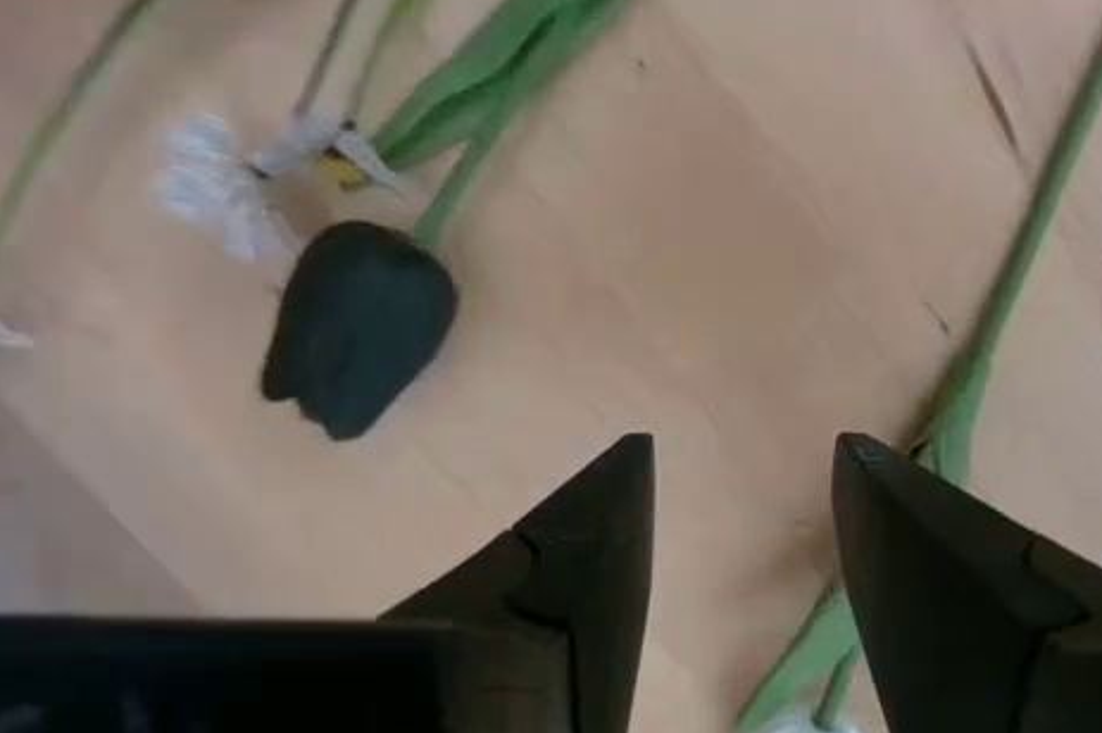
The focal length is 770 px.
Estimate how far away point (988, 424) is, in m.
0.189
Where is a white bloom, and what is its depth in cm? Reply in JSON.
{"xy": [1019, 258], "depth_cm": 18.1}
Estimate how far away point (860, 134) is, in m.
0.175
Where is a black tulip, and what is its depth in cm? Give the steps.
Location: (358, 339)
Edges: (303, 413), (409, 238)
Span in pixels = √((409 - 303)² + (413 - 238)²) = 205 px
True span ≈ 4.2 cm
Distance from the camera = focal length · true span / span in pixels = 770 · 4.2 / 205 = 15.8 cm
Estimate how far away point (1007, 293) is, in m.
0.182
